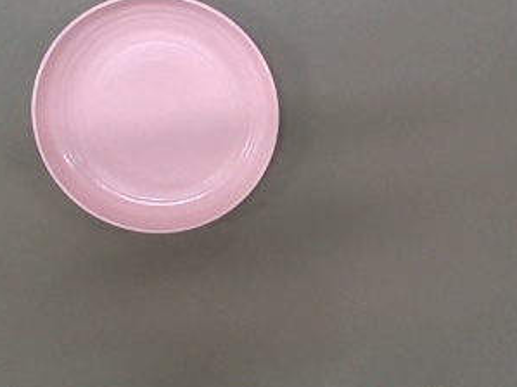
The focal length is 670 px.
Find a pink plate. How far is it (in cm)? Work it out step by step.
Position in the image: (154, 90)
Edges: (33, 113), (277, 113)
Span in pixels = 277 - 33 = 244 px
Physical span: about 19.7 cm
Depth = focal length * physical span / span in pixels = 670 * 19.7 / 244 = 54.1 cm
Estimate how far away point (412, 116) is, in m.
0.58
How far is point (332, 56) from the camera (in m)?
0.56
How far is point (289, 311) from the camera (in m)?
0.62
